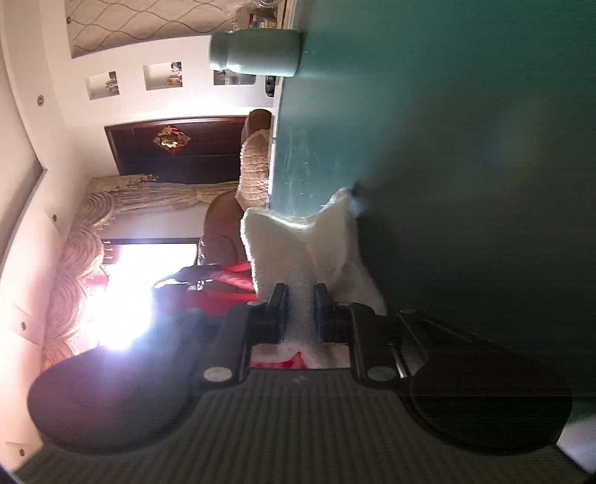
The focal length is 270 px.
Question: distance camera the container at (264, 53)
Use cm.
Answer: 31.5

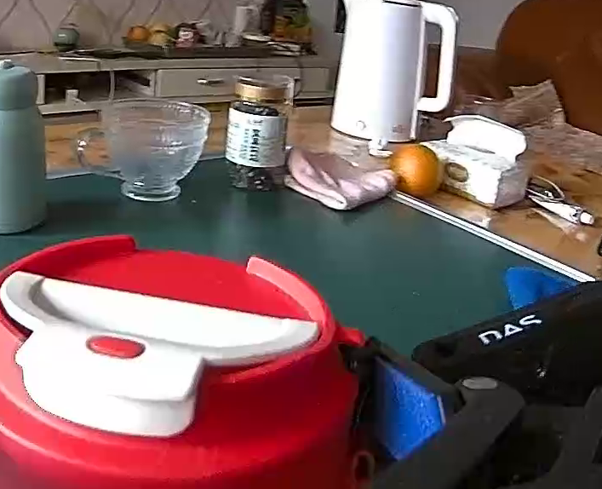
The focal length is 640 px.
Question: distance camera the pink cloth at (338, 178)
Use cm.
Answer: 75.2

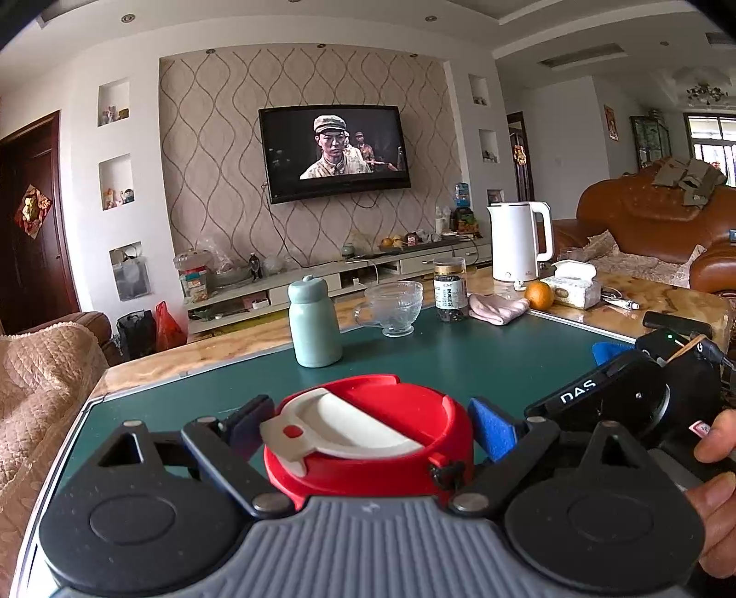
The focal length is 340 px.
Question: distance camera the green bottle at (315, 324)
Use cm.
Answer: 56.3

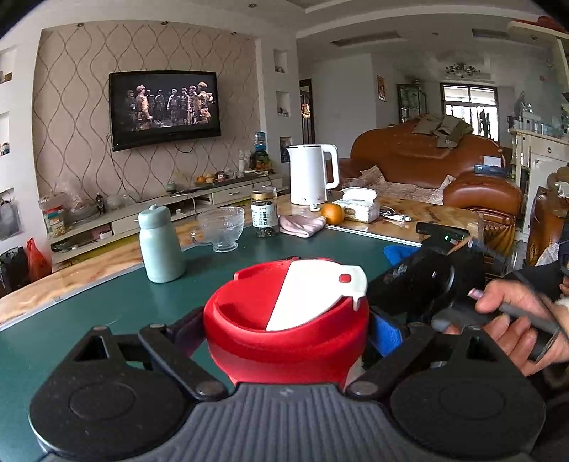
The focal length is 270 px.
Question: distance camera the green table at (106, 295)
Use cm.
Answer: 46.3

